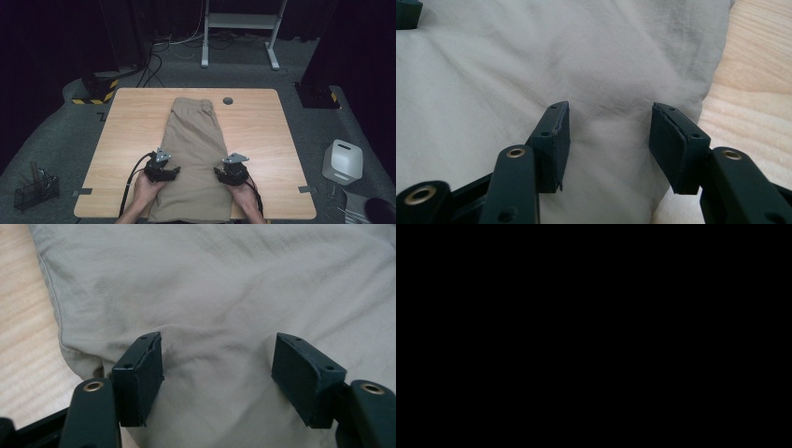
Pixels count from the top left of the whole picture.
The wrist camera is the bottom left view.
For the spot at column 284, row 353 versus the cloth at column 224, row 294, the deeper object is the cloth at column 224, row 294.
The depth of the spot at column 318, row 406 is 68 mm.
The camera is separated from the spot at column 226, row 235 by 139 mm.
